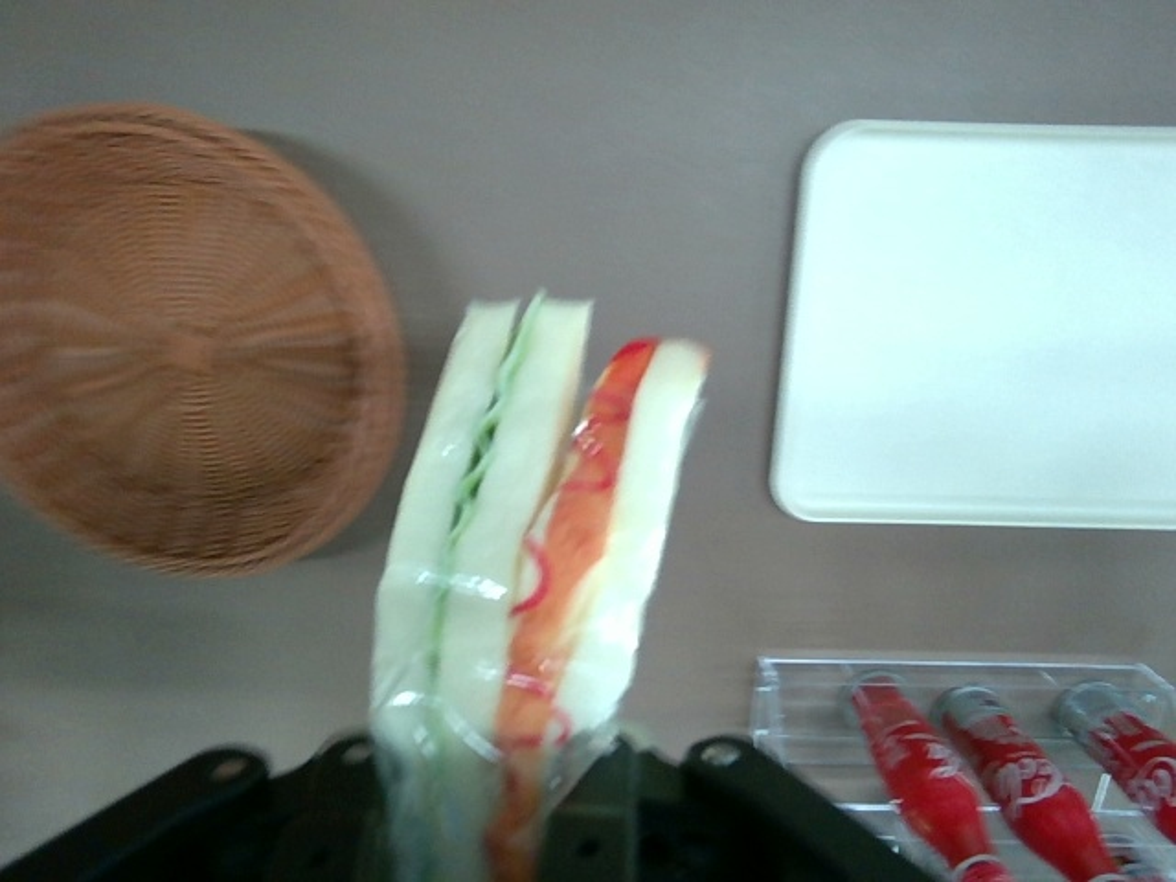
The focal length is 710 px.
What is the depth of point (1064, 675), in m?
0.556
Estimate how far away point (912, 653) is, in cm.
55.4
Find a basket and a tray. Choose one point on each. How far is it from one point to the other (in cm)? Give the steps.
Basket: pixel (175, 339), depth: about 48.0 cm
Tray: pixel (983, 331), depth: about 47.9 cm
Offset in the image plane: about 54.7 cm
Depth offset = 48.0 - 47.9 = 0.1 cm
Total distance = sqrt(offset in the image plane^2 + depth offset^2) = sqrt(54.7^2 + 0.1^2) = 54.7 cm
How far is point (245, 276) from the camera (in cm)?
46.7
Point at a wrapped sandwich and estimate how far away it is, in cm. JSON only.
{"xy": [535, 588], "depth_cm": 11.4}
